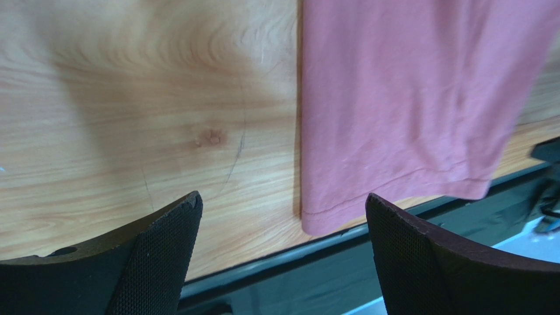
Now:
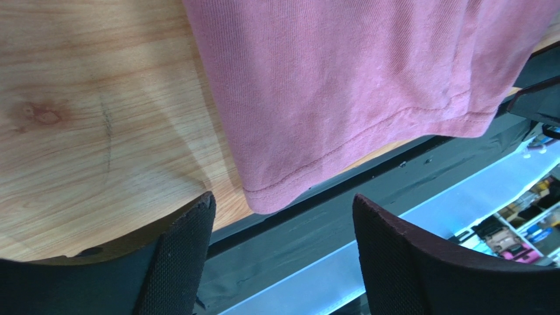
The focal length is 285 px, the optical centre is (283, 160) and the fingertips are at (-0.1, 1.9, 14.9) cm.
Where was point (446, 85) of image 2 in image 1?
[449, 154]
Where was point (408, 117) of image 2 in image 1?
[422, 176]
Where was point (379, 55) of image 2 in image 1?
[402, 128]
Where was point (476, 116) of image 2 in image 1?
[474, 181]
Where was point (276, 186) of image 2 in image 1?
[328, 212]
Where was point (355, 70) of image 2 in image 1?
[387, 136]
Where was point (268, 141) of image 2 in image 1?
[329, 176]
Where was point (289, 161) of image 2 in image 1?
[339, 194]
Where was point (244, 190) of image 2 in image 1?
[303, 215]
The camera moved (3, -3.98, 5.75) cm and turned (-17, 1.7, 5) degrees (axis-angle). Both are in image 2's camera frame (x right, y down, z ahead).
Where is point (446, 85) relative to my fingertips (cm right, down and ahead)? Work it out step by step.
Match in image 1: (449, 154)
Lens distortion: small
Corrected for the turn = (449, 154) rotated by (17, -1.7, -5) degrees = (442, 52)
Disparity in y = 52 − 85 = -33 px
Pixels from centre = 52 − 160 = -108 px
Depth = (focal length × move down − pixels from centre × move ahead) ÷ disparity = (285 × (-3.98) − (-108) × 5.75) ÷ (-33) = (-1134.3 − (-621)) ÷ (-33) = -513.3 ÷ (-33) = 15.6 cm
Right of the camera = (x − centre x) × depth ÷ focal length = (446 − 283) × 15.6 ÷ 285 = 8.9 cm
Down from the camera = (y − centre y) × depth ÷ focal length = (85 − 160) × 15.6 ÷ 285 = -4.1 cm
From the fingertips = (right, down, depth) − fingertips = (8.9, -4.1, 15.6) − (-0.1, 1.9, 14.9) = (9.0, -6.0, 0.7) cm
Between the fingers? no
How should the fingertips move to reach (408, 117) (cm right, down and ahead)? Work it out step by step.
Match in image 1: (422, 176)
Lens distortion: small
Corrected for the turn = (422, 176) rotated by (17, -1.7, -5) degrees = (413, 78)
Disparity in y = 78 − 117 = -39 px
Pixels from centre = 78 − 160 = -82 px
Depth = (focal length × move down − pixels from centre × move ahead) ÷ disparity = (285 × (-3.98) − (-82) × 5.75) ÷ (-39) = (-1134.3 − (-471.5)) ÷ (-39) = -662.8 ÷ (-39) = 17.0 cm
Right of the camera = (x − centre x) × depth ÷ focal length = (408 − 283) × 17.0 ÷ 285 = 7.5 cm
Down from the camera = (y − centre y) × depth ÷ focal length = (117 − 160) × 17.0 ÷ 285 = -2.6 cm
From the fingertips = (right, down, depth) − fingertips = (7.5, -2.6, 17.0) − (-0.1, 1.9, 14.9) = (7.6, -4.5, 2.1) cm
Between the fingers? no
